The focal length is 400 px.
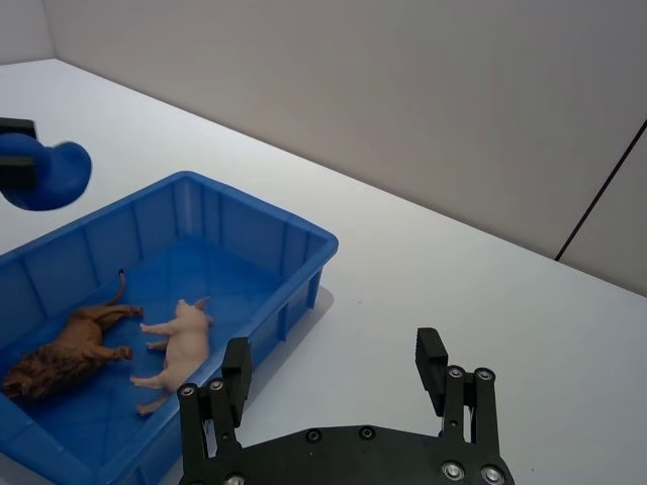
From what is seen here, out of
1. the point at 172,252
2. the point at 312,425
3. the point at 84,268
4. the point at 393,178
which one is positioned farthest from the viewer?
the point at 393,178

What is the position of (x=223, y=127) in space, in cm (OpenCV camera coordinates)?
(-16.1, -19.1, 65.9)

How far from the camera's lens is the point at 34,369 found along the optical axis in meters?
0.254

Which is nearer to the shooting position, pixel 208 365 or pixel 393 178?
pixel 208 365

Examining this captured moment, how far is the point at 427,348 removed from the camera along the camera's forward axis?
15.7 centimetres

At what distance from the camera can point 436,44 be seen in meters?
0.453

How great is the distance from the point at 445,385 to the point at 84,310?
275 mm

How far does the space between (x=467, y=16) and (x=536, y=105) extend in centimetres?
12.2

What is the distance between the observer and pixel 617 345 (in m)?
0.391

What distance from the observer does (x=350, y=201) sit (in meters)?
0.534

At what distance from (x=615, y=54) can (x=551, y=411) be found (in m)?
0.339

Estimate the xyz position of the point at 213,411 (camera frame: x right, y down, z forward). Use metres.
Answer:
(-0.036, 0.057, 0.135)

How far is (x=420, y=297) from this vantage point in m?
0.405

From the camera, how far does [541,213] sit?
48.4 centimetres

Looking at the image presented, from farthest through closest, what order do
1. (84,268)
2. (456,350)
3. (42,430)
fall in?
(456,350) → (84,268) → (42,430)

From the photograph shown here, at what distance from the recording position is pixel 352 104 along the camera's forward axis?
0.539 meters

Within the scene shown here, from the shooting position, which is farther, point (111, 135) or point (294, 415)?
point (111, 135)

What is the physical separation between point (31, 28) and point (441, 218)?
82.4 cm

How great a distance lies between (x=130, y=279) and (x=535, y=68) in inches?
18.07

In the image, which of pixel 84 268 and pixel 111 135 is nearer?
pixel 84 268

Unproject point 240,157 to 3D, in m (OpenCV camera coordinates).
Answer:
(-0.119, -0.127, 0.588)

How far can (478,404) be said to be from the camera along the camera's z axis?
13.3cm

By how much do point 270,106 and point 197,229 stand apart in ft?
0.905
